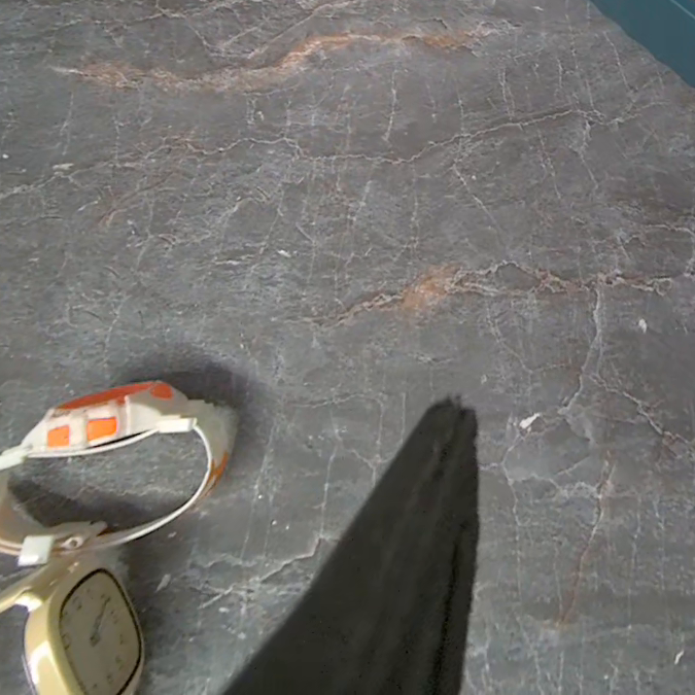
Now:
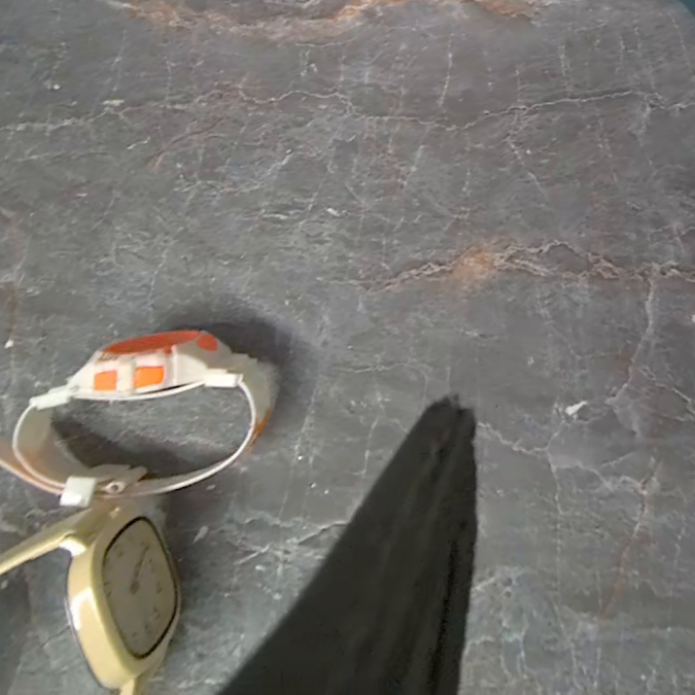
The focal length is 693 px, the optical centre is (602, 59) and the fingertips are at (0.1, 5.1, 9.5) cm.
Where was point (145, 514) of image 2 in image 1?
[105, 566]
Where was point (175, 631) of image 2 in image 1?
[139, 681]
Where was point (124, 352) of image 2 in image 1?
[76, 407]
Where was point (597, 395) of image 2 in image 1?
[550, 406]
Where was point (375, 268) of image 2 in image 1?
[327, 304]
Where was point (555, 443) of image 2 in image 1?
[511, 457]
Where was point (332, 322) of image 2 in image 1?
[287, 361]
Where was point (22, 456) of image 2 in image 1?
out of view
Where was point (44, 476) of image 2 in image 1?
[2, 538]
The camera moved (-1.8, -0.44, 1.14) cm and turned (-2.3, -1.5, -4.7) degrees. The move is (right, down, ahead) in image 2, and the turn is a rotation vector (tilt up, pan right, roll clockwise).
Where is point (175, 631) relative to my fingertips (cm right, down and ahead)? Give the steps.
In image 1: (139, 681)
Lens distortion: small
Corrected for the turn = (139, 681) rotated by (2.3, 1.5, 4.7) degrees = (134, 586)
Parallax in y = 586 - 631 = -45 px
Pixels from centre = 586 - 59 = 527 px
Depth = (focal length × move down - pixels from centre × move ahead) / parallax = (693 × (-0.44) - 527 × 1.14) / (-45) = (-304.92 - 600.78) / (-45) = -905.7 / (-45) = 20.1 cm
Right of the camera ≈ -12.4 cm
Down from the camera ≈ 15.5 cm
From the fingertips = (right, down, depth) - fingertips = (-12.4, 15.5, 20.1) - (0.1, 5.1, 9.5) = (-12.5, 10.4, 10.6) cm
Would closing now pinch that exact spot? no
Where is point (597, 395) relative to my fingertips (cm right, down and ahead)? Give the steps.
In image 1: (550, 406)
Lens distortion: small
Corrected for the turn = (550, 406) rotated by (2.3, 1.5, 4.7) degrees = (542, 367)
Parallax in x = 542 - 597 = -55 px
Pixels from centre = 542 - 602 = -60 px
Depth = (focal length × move right - pixels from centre × move ahead) / parallax = (693 × (-1.8) - (-60) × 1.14) / (-55) = (-1247.4 - (-68.4)) / (-55) = -1179 / (-55) = 21.4 cm
Right of the camera ≈ -0.1 cm
Down from the camera ≈ 9.8 cm
From the fingertips = (right, down, depth) - fingertips = (-0.1, 9.8, 21.4) - (0.1, 5.1, 9.5) = (-0.2, 4.7, 11.9) cm
Would closing now pinch that exact spot? no
